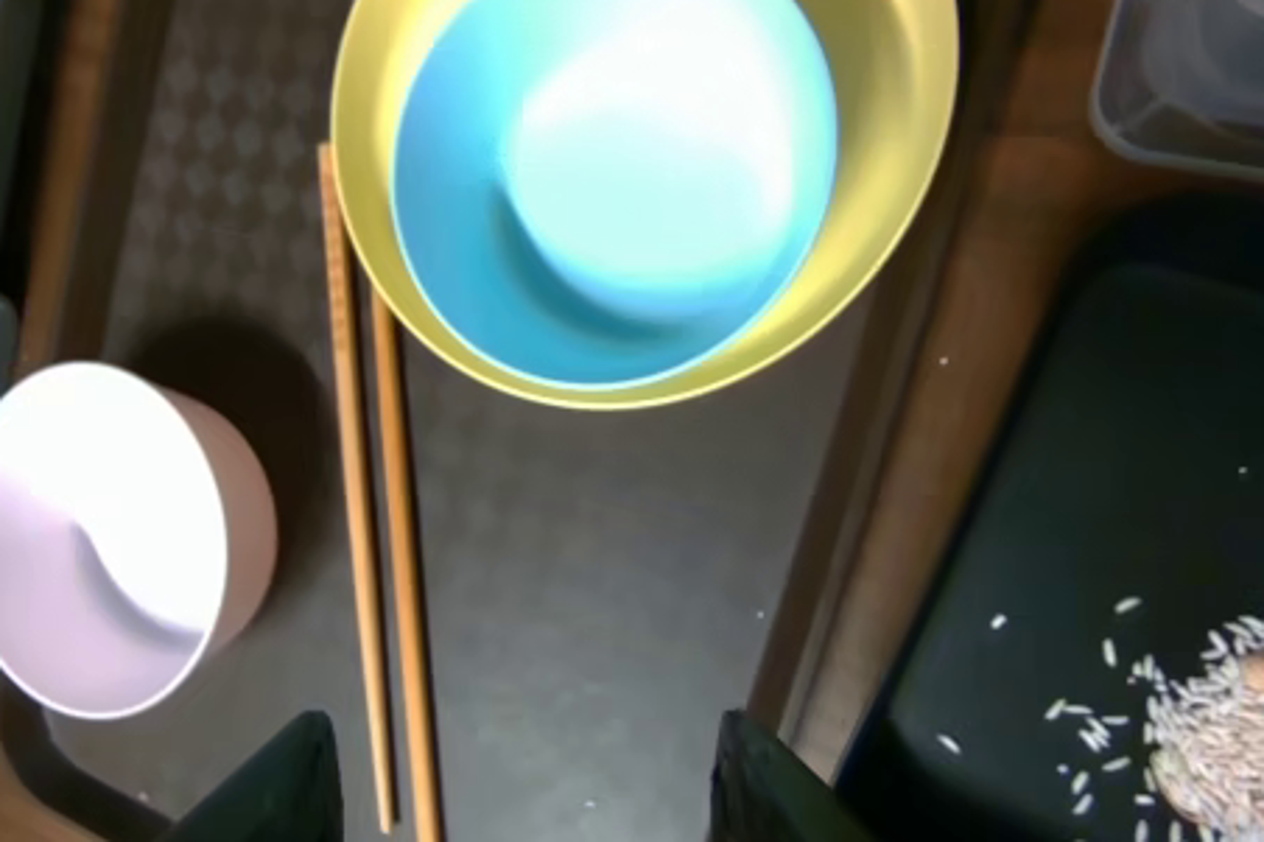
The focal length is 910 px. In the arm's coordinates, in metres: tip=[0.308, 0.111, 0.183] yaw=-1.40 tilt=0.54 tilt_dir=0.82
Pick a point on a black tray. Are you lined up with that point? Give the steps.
Black tray: at (1215, 404)
Where the gripper would land: (734, 569)
Gap right in the picture ~ 0.121 m
Gap up in the picture ~ 0.048 m
Picture right, in the arm's axes = (cos(yaw), sin(yaw)) = (cos(-1.40), sin(-1.40)) = (0.170, -0.985)
Picture up, in the arm's axes = (-sin(yaw), cos(yaw)) = (0.985, 0.170)
Move = gap right * picture right + gap up * picture up = 0.121 * (0.170, -0.985) + 0.048 * (0.985, 0.170) = (0.068, -0.111) m
New position = tip + move = (0.308, 0.111) + (0.068, -0.111) = (0.376, 0.000) m
Distance to move = sqrt(0.068**2 + (-0.111)**2) = 0.130 m
Lined up (within 0.02 m)? 0.130 >= 0.02, so no
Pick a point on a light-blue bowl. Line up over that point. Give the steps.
Light-blue bowl: at (619, 124)
Where the gripper would land: (734, 569)
Gap right in the picture ~ -0.035 m
Gap up in the picture ~ 0.135 m
Picture right, in the arm's axes = (cos(yaw), sin(yaw)) = (cos(-1.40), sin(-1.40)) = (0.170, -0.985)
Picture up, in the arm's axes = (-sin(yaw), cos(yaw)) = (0.985, 0.170)
Move = gap right * picture right + gap up * picture up = -0.035 * (0.170, -0.985) + 0.135 * (0.985, 0.170) = (0.127, 0.057) m
New position = tip + move = (0.308, 0.111) + (0.127, 0.057) = (0.435, 0.168) m
Distance to move = sqrt(0.127**2 + 0.057**2) = 0.139 m
Lined up before moving (within 0.02 m)? 0.139 >= 0.02, so no
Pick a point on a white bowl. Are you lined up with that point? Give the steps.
White bowl: at (116, 502)
Where the gripper would land: (734, 569)
Gap right in the picture ~ -0.233 m
Gap up in the picture ~ 0.015 m
Picture right, in the arm's axes = (cos(yaw), sin(yaw)) = (cos(-1.40), sin(-1.40)) = (0.170, -0.985)
Picture up, in the arm's axes = (-sin(yaw), cos(yaw)) = (0.985, 0.170)
Move = gap right * picture right + gap up * picture up = -0.233 * (0.170, -0.985) + 0.015 * (0.985, 0.170) = (-0.025, 0.232) m
New position = tip + move = (0.308, 0.111) + (-0.025, 0.232) = (0.283, 0.343) m
Distance to move = sqrt((-0.025)**2 + 0.232**2) = 0.233 m
Lined up (within 0.02 m)? 0.233 >= 0.02, so no
